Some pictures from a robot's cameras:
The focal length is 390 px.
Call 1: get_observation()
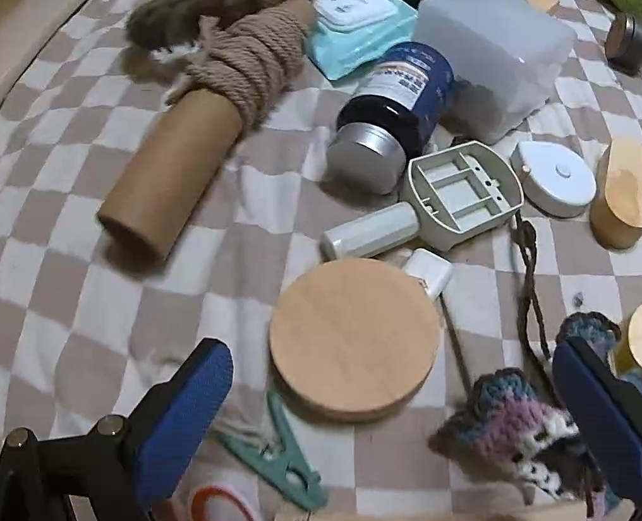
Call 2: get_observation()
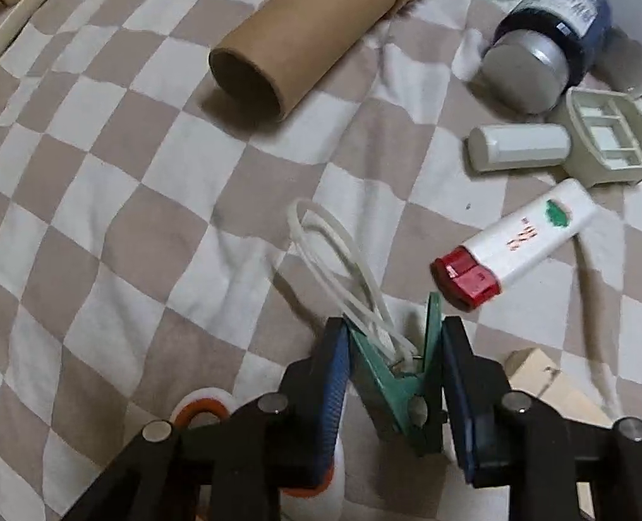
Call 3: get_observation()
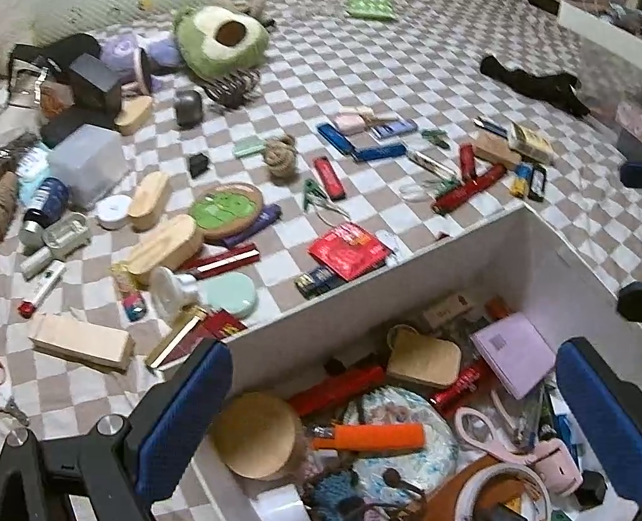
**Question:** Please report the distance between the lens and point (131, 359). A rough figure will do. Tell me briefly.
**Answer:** From the lens, point (131, 359) is about 33 centimetres away.

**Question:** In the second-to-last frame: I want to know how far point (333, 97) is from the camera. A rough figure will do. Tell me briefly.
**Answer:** The camera sees point (333, 97) at a depth of 16 centimetres.

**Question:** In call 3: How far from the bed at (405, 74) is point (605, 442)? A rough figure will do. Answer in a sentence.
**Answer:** The real-world distance between point (605, 442) and the bed at (405, 74) is approximately 78 centimetres.

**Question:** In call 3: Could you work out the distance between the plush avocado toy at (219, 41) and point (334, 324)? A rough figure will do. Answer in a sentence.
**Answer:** The distance from the plush avocado toy at (219, 41) to point (334, 324) is 60 centimetres.

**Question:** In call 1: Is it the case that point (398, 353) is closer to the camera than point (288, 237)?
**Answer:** Yes.

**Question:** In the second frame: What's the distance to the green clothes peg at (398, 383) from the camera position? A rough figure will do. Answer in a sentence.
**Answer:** The estimated depth of the green clothes peg at (398, 383) from the camera is 11 centimetres.

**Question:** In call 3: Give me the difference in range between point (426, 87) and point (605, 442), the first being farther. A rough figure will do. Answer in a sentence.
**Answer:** Behind point (605, 442), at a greater camera distance, sits point (426, 87), by 61 centimetres.

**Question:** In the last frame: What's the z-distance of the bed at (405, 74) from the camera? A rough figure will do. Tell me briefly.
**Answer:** The depth of the bed at (405, 74) is 71 centimetres.

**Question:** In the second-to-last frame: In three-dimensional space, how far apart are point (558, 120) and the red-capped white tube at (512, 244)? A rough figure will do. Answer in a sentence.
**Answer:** Going straight from point (558, 120) to the red-capped white tube at (512, 244) covers 7 centimetres.

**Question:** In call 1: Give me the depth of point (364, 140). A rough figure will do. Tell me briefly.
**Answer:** The image puts point (364, 140) at a depth of 18 centimetres.

